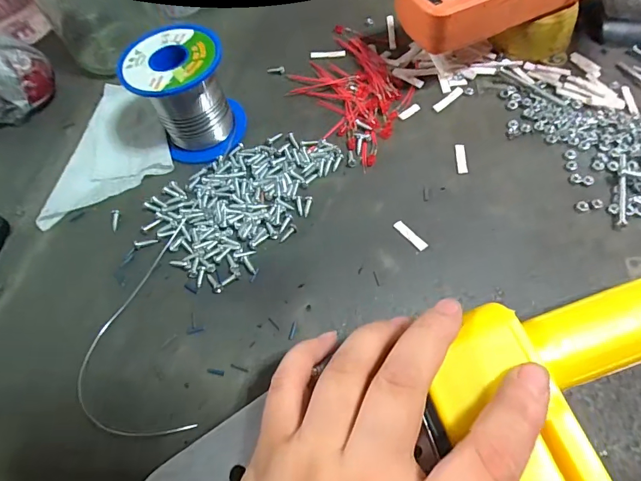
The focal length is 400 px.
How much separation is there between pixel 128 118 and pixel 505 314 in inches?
11.45

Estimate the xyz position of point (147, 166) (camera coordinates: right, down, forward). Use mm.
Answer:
(-123, -53, 286)

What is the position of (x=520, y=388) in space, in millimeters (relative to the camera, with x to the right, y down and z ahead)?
(73, 54, 147)

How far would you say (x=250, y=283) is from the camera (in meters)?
0.242

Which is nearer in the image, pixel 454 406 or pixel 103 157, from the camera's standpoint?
pixel 454 406

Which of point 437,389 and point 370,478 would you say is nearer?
point 370,478

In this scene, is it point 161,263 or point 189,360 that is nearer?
point 189,360

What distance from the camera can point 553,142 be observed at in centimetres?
27.9

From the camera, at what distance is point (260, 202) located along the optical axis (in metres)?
0.267

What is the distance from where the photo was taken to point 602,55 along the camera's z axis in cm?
31.8

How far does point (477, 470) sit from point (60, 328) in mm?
239

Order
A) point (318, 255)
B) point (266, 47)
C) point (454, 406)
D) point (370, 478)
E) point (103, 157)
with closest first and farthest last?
1. point (370, 478)
2. point (454, 406)
3. point (318, 255)
4. point (103, 157)
5. point (266, 47)

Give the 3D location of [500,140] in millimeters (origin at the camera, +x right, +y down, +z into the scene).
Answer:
(128, -71, 284)

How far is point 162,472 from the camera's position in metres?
0.185

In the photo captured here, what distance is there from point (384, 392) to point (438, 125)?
0.704 feet

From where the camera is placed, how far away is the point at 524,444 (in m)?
0.134

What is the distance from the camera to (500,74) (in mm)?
310

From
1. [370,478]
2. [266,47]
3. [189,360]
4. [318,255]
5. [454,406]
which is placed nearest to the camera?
[370,478]

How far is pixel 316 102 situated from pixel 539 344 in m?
0.226

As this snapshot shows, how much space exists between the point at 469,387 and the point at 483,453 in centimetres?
3.3

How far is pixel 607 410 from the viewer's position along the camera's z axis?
0.196 metres

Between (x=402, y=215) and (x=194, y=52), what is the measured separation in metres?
0.167

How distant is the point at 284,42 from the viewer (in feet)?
1.146
